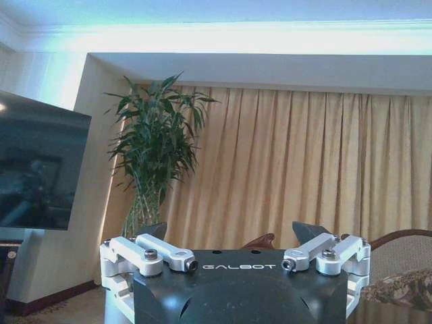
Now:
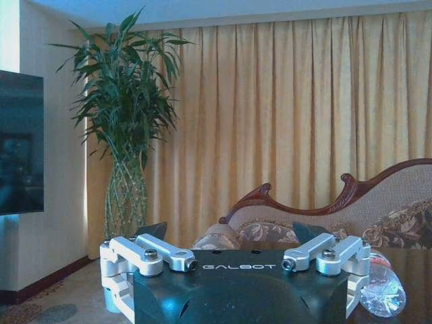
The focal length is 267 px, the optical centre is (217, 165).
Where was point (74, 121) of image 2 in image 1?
[109, 155]
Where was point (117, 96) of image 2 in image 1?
[149, 139]
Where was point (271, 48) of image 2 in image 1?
[288, 112]
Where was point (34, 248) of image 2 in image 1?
[50, 264]
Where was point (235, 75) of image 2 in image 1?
[254, 132]
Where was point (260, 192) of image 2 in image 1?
[264, 240]
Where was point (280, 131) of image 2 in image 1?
[289, 187]
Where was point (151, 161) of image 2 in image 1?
[168, 199]
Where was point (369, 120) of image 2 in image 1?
[374, 187]
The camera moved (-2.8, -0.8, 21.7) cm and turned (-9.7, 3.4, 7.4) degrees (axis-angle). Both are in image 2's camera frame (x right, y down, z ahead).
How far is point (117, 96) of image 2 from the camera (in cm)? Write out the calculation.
In image 1: (149, 139)
Lens distortion: small
Without the rotation = (149, 139) rotated by (9.7, -3.4, -7.4) degrees = (124, 102)
Shift in x = 124 − 117 = 7 px, too small to triangulate
Depth by eye ≈ 178.2 cm
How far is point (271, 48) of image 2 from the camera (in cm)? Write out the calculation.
In image 1: (288, 112)
Lens distortion: small
Without the rotation = (288, 112) rotated by (9.7, -3.4, -7.4) degrees = (264, 56)
Shift in y = 56 − 48 = 8 px, too small to triangulate
Depth by eye ≈ 243.3 cm
